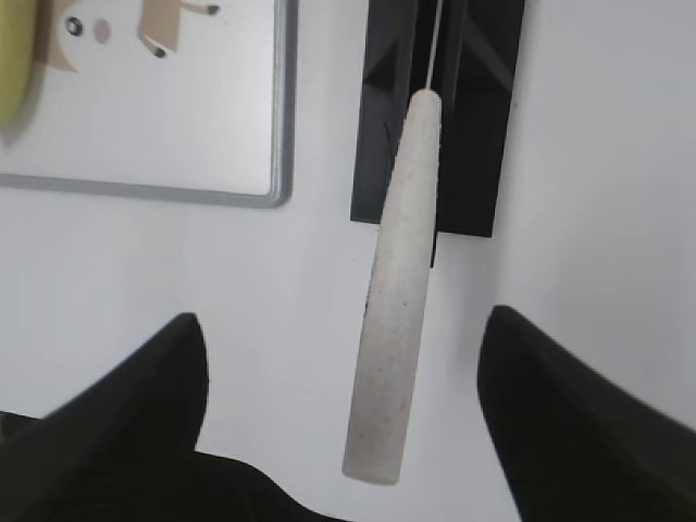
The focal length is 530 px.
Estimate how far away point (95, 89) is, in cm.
31.2
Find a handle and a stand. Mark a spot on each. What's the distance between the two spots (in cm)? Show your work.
Handle: at (397, 306), depth: about 16.6 cm
Stand: at (479, 131), depth: about 28.2 cm
Gap in the image plane: about 9.5 cm
Depth gap = 28.2 - 16.6 = 11.6 cm
Total distance = sqrt(gap in the image plane^2 + depth gap^2) = sqrt(9.5^2 + 11.6^2) = 15.0 cm
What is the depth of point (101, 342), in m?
0.348
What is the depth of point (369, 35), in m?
0.286
